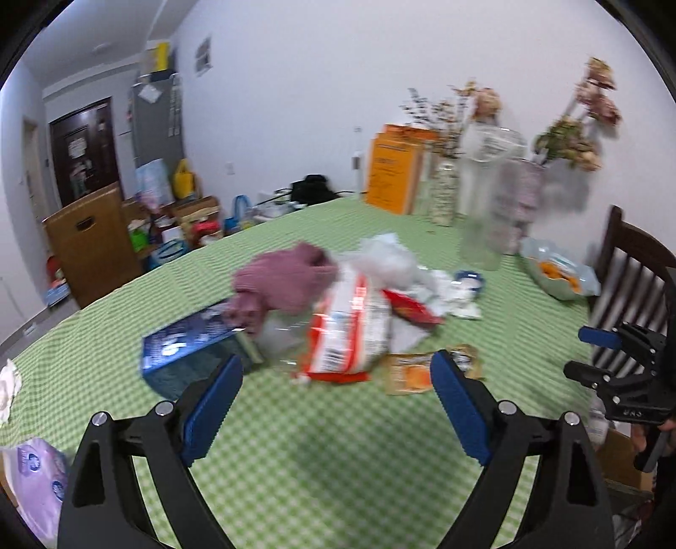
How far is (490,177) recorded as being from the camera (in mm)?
383

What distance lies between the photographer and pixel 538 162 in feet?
1.370

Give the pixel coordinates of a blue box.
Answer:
[186,351]

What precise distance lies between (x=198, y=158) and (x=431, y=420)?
259.7 cm

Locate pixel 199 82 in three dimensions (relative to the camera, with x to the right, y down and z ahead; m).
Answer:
(-1.145, -1.701, 1.464)

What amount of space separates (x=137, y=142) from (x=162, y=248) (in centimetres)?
154.6

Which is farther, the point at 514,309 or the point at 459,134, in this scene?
the point at 459,134

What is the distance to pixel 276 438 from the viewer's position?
0.220 meters

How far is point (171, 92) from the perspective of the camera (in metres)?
1.726

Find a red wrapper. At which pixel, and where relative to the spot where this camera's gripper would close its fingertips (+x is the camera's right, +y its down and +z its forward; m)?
(412, 311), offset (0.093, -0.003, 0.172)

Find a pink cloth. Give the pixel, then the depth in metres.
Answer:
(287, 275), 0.251 metres

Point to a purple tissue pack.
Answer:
[38,482]

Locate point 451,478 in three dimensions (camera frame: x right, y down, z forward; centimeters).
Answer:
(11.1, 18.5, 17.8)

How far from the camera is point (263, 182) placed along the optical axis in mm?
1405

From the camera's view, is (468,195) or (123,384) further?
(468,195)

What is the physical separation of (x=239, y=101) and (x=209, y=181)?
37.29 inches

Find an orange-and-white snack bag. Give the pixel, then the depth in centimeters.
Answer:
(351, 330), 26.7 centimeters

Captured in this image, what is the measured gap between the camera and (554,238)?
1.702 ft

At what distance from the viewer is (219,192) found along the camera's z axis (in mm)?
1906

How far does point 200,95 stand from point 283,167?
135.4 centimetres

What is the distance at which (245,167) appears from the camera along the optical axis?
1.480 m

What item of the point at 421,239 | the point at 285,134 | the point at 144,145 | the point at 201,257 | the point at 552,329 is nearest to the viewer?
the point at 552,329

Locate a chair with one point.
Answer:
[625, 262]
